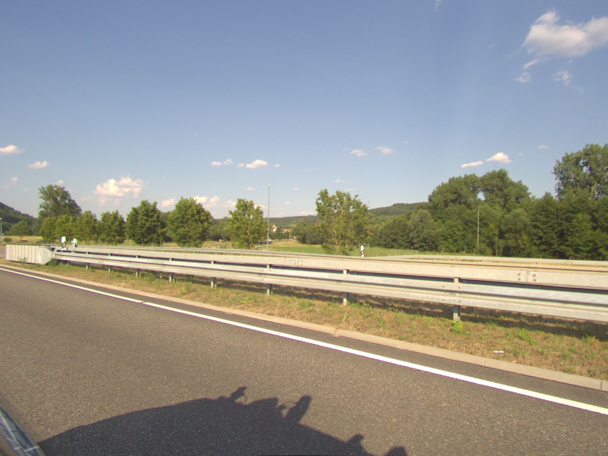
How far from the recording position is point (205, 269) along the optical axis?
33.9ft

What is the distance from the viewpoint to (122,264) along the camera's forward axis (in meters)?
12.1

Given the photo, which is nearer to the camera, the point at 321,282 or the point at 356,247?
the point at 321,282

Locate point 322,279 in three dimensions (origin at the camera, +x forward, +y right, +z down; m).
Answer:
(7.73, 0.38, 1.02)

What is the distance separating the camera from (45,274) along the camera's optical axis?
15.2 metres

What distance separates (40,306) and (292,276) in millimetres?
5993

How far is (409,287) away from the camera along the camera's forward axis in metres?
6.55

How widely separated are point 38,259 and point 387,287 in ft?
54.7

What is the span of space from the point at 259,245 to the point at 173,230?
17312mm

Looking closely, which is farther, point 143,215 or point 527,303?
point 143,215

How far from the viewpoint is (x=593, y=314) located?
4438 mm

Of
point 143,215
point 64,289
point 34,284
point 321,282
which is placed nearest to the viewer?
point 321,282

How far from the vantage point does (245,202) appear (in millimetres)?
49753

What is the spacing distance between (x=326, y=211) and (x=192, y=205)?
27.3 meters

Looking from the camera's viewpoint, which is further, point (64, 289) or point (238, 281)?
point (64, 289)

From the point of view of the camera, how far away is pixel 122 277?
44.7 ft

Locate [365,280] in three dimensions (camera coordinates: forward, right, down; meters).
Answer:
(6.61, 1.07, 0.88)

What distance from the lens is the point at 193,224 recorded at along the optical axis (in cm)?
6151

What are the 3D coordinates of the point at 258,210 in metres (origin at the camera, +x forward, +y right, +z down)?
(50.18, -5.95, -2.28)

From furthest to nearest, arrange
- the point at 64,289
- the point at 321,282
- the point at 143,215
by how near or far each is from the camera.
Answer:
1. the point at 143,215
2. the point at 64,289
3. the point at 321,282

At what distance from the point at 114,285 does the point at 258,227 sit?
36.6m

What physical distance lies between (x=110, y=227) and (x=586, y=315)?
3429 inches

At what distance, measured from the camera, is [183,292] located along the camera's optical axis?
403 inches
